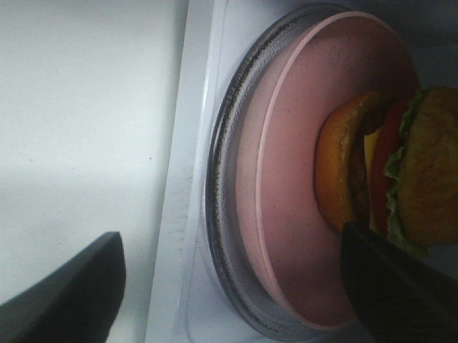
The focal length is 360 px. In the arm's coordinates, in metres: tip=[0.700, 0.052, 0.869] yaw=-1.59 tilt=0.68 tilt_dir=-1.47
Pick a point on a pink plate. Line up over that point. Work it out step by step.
Pink plate: pixel (286, 179)
Spot straight below the gripper: (93, 163)
Error right in the picture: about 0.094 m
Error up in the picture: about -0.012 m
Picture right, in the arm's axes = (cos(yaw), sin(yaw)) = (cos(-1.59), sin(-1.59)) = (-0.019, -1.000)
Picture up, in the arm's axes = (-sin(yaw), cos(yaw)) = (1.000, -0.019)
Move = error right * picture right + error up * picture up = 0.094 * (-0.019, -1.000) + (-0.012) * (1.000, -0.019) = (-0.014, -0.094) m
Target = tip + move = (0.700, 0.052) + (-0.014, -0.094) = (0.686, -0.042) m
Length of the move = sqrt((-0.014)^2 + (-0.094)^2) = 0.095 m
Lined up before the move (within 0.02 m)? 0.095 >= 0.02, so no
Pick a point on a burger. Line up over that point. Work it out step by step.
Burger: pixel (386, 172)
Spot straight below the gripper: (93, 163)
Error right in the picture: about 0.112 m
Error up in the picture: about 0.004 m
Picture right, in the arm's axes = (cos(yaw), sin(yaw)) = (cos(-1.59), sin(-1.59)) = (-0.019, -1.000)
Picture up, in the arm's axes = (-sin(yaw), cos(yaw)) = (1.000, -0.019)
Move = error right * picture right + error up * picture up = 0.112 * (-0.019, -1.000) + 0.004 * (1.000, -0.019) = (0.002, -0.112) m
Target = tip + move = (0.700, 0.052) + (0.002, -0.112) = (0.702, -0.060) m
Length of the move = sqrt(0.002^2 + (-0.112)^2) = 0.112 m
Lined up before the move (within 0.02 m)? 0.112 >= 0.02, so no
